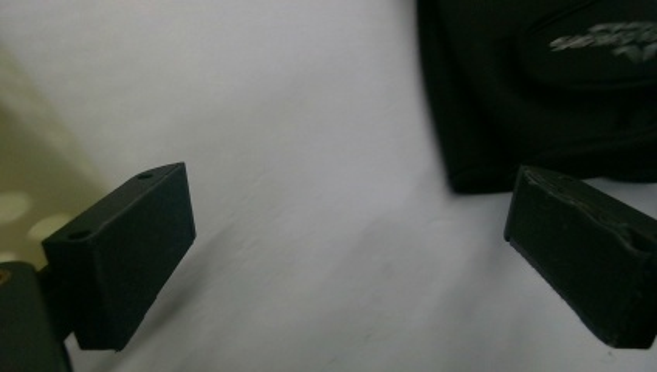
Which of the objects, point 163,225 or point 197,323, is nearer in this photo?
point 163,225

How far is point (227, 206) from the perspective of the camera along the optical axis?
116mm

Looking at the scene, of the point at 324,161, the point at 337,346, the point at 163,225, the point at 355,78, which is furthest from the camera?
the point at 355,78

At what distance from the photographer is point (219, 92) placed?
0.454ft

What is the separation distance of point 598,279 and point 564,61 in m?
0.08

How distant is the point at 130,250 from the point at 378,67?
126 millimetres

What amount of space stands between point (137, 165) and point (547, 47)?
152mm

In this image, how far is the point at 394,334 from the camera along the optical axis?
100 mm

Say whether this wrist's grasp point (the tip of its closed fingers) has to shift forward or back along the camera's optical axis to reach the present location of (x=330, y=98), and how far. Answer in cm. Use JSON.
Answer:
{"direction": "forward", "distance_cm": 2.9}

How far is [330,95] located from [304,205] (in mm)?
52

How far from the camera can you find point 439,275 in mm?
110

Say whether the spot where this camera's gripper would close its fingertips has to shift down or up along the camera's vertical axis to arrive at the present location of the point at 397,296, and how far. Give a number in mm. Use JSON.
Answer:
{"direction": "down", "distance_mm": 28}

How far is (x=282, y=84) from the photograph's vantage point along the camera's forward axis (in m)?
0.14

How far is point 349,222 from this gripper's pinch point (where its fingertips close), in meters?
0.008

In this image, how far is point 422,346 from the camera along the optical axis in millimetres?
99

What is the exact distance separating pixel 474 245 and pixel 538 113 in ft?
0.16

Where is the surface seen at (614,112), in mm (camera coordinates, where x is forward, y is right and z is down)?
(108, 93, -24)

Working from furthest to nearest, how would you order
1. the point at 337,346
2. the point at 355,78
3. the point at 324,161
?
1. the point at 355,78
2. the point at 324,161
3. the point at 337,346

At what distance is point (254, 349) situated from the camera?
0.315ft

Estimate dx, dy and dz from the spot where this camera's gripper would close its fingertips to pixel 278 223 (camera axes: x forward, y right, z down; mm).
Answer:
(2, -27, 6)

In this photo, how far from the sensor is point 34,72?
5.39 inches

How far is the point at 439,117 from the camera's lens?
135mm

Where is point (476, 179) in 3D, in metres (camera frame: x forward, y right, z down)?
(0.118, 0.053, -0.002)

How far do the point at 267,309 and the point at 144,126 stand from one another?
0.276 ft

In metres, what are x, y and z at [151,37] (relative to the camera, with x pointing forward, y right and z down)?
(0.150, -0.079, -0.066)

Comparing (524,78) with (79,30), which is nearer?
(524,78)

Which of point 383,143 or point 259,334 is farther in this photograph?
point 383,143
